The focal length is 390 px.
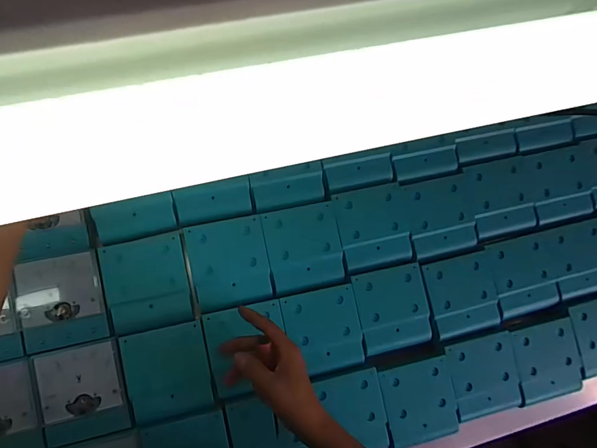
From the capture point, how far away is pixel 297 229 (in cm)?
52.5

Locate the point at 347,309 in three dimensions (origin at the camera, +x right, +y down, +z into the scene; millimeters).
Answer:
(64, 116, 527)

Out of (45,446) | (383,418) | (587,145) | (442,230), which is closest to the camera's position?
(45,446)

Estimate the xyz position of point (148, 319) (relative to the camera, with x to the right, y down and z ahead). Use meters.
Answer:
(-0.188, 0.119, 0.465)

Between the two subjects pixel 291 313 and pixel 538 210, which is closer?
pixel 291 313

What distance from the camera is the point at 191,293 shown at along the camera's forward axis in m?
0.480

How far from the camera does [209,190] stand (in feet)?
1.657

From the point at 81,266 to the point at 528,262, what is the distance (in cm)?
61.5

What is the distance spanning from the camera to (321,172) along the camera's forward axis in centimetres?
54.2

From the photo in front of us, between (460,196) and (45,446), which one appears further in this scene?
(460,196)

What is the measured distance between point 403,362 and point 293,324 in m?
0.162

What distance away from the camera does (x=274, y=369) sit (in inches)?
16.29

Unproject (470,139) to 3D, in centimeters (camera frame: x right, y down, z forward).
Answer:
(24.7, -12.1, 60.0)

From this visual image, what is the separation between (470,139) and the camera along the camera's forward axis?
0.600 metres

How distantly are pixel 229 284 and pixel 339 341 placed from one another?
16.6cm

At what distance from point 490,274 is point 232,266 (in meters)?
0.369

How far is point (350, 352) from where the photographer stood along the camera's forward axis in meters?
0.523

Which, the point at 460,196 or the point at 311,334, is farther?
the point at 460,196

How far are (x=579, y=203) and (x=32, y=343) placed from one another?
78.3 cm

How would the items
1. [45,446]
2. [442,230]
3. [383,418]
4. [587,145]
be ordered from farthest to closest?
[587,145], [442,230], [383,418], [45,446]

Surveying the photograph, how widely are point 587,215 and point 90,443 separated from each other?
757 millimetres

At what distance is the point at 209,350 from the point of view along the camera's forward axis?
47.7 centimetres

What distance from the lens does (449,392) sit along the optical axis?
0.548 meters
